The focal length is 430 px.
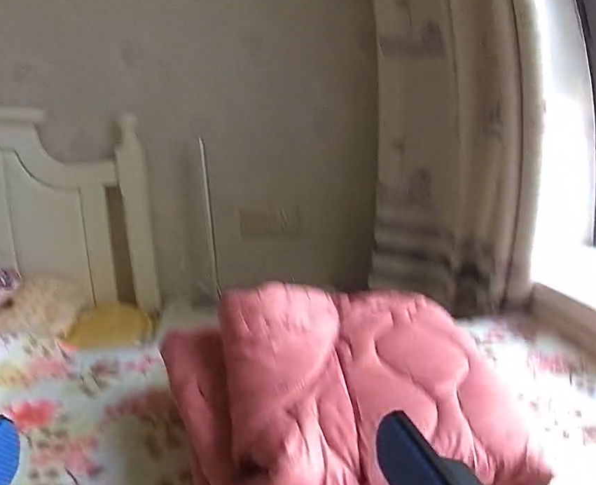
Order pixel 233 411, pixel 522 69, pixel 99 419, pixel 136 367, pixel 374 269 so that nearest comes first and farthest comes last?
pixel 233 411
pixel 99 419
pixel 136 367
pixel 522 69
pixel 374 269

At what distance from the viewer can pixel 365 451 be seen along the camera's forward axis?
22.9cm

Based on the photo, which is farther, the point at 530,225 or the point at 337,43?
the point at 337,43

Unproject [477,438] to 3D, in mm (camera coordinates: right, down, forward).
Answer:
(120, 116, 238)

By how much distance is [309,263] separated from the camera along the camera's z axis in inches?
52.91

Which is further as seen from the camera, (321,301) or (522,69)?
(522,69)

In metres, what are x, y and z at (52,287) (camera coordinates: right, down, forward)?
(-0.699, 0.117, 1.094)

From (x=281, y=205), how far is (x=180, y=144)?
1.144ft

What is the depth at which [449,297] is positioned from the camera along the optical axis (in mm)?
925

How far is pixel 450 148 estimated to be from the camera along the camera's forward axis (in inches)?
36.97

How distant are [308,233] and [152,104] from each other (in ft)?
2.00

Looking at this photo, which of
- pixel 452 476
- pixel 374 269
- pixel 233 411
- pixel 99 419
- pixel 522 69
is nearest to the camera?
pixel 452 476

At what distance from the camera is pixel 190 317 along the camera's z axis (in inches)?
43.66

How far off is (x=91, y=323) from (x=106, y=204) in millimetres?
355

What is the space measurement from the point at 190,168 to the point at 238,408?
1063mm

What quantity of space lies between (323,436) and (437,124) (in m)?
0.91

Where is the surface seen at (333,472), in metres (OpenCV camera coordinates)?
(0.025, 0.125, 0.216)

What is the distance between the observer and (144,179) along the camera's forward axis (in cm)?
117.6

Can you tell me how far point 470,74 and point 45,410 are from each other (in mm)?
927

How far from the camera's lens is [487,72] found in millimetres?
762

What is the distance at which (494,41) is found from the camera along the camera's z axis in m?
0.70

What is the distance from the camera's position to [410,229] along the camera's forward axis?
1053 millimetres

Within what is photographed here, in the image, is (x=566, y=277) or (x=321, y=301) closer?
(x=321, y=301)
